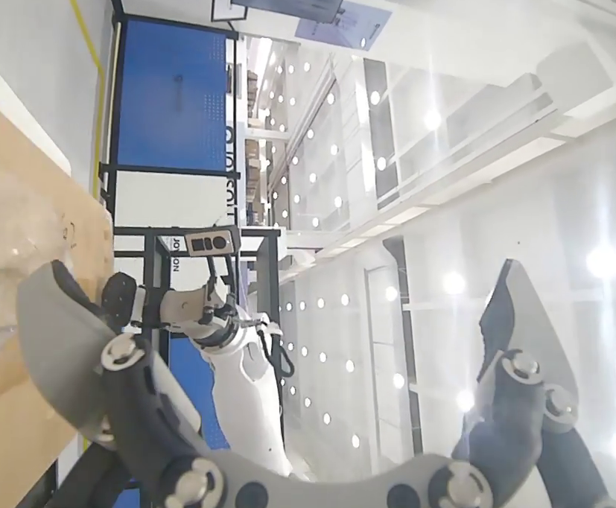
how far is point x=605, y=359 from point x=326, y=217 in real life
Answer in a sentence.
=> They're about 4.76 m apart.
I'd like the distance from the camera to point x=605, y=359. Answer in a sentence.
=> That's 4.46 m.
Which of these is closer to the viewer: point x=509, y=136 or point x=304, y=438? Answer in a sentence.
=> Point x=509, y=136 is closer to the camera.
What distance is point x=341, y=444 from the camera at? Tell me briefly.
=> 6.15 m, roughly.
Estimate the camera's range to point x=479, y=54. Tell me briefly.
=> Roughly 3.95 m.
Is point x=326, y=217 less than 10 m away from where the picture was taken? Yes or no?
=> yes
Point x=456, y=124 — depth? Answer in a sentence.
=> It's 5.57 m away.
